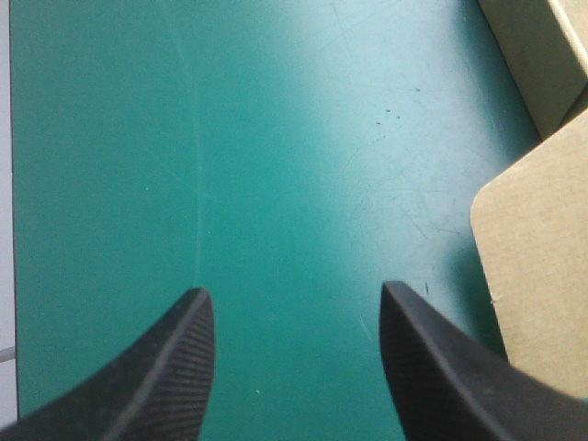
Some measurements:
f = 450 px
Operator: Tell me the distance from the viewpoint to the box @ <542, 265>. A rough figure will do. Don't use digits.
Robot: two hundred thirty-nine millimetres
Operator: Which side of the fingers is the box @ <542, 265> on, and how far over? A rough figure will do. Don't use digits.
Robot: right one hundred thirty-one millimetres
